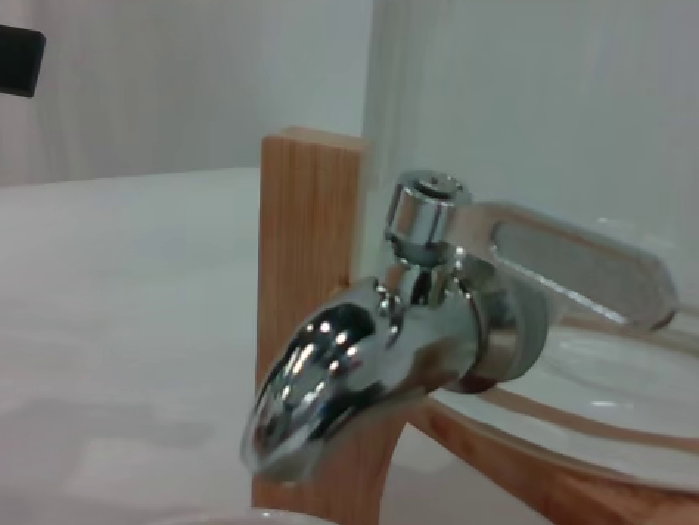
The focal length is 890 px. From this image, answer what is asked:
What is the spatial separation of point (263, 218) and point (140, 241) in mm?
350

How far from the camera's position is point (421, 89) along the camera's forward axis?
0.198m

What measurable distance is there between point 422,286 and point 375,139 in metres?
0.057

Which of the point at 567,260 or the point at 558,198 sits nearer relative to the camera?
the point at 567,260

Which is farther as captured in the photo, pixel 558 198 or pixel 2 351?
pixel 2 351

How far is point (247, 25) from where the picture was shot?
0.738 m

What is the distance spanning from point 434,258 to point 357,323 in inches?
0.80

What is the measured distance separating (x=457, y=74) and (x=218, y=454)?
24.6cm

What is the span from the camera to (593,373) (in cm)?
19.7

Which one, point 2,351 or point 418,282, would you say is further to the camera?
point 2,351

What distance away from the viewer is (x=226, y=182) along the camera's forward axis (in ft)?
2.426

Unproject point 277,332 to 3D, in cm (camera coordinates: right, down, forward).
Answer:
(-2.3, 2.3, 29.0)

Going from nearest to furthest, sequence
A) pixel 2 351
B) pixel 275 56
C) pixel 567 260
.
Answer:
pixel 567 260
pixel 2 351
pixel 275 56

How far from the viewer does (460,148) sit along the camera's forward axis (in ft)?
0.627

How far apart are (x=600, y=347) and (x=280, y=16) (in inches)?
22.27

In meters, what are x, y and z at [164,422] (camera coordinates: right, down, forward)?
(-0.083, 0.072, 0.407)

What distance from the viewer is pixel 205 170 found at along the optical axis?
827 millimetres

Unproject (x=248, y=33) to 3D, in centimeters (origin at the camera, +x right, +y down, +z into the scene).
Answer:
(-8.3, -18.8, 74.0)

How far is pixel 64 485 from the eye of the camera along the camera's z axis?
0.362 metres

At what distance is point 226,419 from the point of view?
41.4 centimetres

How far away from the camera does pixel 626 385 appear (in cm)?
19.5

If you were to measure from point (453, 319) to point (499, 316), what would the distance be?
0.010 metres

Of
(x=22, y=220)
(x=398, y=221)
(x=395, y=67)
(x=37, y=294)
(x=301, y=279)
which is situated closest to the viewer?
(x=398, y=221)
